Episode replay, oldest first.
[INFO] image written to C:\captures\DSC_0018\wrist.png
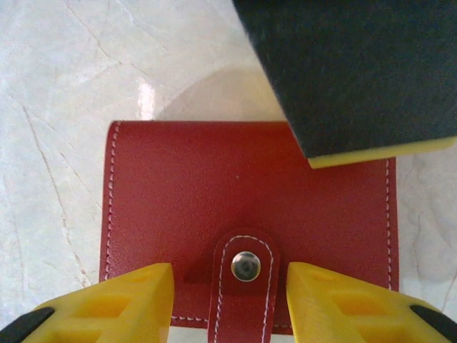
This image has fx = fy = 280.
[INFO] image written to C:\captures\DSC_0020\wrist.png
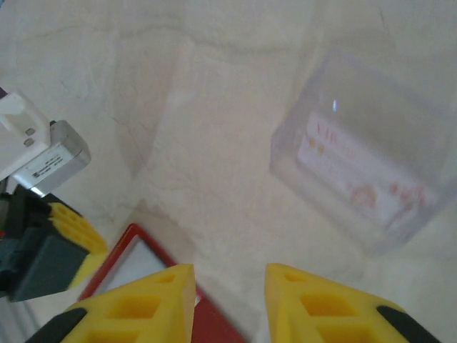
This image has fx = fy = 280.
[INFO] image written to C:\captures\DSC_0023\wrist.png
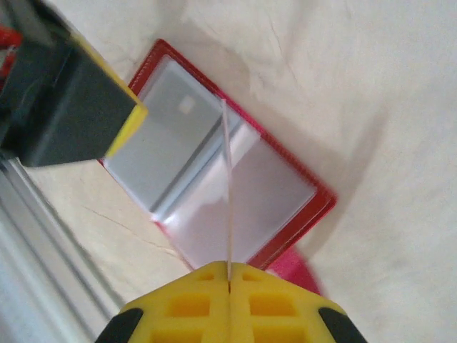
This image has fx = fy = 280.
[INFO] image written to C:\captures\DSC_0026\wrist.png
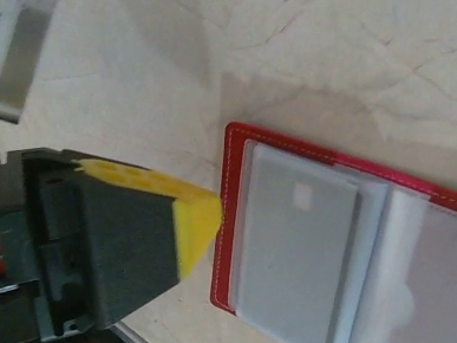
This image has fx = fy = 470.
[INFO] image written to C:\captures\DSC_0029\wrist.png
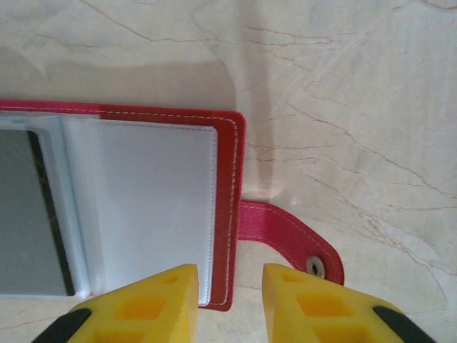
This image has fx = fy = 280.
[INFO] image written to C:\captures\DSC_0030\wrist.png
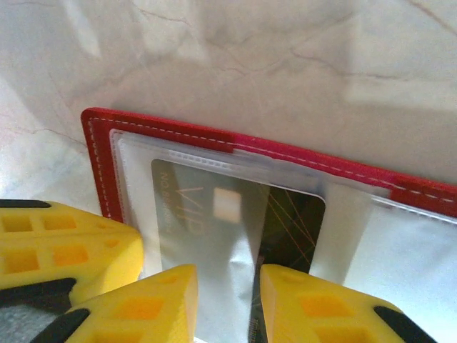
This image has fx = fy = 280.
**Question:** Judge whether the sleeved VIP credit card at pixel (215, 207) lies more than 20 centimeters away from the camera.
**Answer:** No.

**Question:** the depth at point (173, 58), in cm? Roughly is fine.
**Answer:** 8 centimeters.

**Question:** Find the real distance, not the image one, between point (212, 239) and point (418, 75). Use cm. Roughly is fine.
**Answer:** 8 centimeters.

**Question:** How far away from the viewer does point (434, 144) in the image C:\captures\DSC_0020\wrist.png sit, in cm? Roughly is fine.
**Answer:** 20 centimeters.

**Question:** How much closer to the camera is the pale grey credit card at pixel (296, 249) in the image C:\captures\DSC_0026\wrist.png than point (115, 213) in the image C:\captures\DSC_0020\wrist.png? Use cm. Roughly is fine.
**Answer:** 9 centimeters.

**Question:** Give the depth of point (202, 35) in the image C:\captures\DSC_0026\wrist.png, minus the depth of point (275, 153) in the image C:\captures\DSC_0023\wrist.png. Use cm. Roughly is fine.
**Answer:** 6 centimeters.

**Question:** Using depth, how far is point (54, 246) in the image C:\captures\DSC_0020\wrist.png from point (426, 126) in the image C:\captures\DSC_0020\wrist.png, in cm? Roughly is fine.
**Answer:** 28 centimeters.

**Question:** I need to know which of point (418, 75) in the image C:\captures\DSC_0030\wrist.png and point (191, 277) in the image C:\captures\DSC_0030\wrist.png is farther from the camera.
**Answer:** Point (191, 277) in the image C:\captures\DSC_0030\wrist.png.

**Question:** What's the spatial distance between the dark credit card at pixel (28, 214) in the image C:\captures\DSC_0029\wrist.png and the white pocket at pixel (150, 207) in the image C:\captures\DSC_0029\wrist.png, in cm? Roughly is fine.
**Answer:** 6 centimeters.

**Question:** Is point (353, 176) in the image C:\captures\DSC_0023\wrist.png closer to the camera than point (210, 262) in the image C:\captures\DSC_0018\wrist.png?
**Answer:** No.

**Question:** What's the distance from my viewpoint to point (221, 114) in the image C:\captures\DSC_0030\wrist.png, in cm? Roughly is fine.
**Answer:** 8 centimeters.

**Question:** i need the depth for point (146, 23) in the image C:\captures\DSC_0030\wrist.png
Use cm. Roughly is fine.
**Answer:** 8 centimeters.

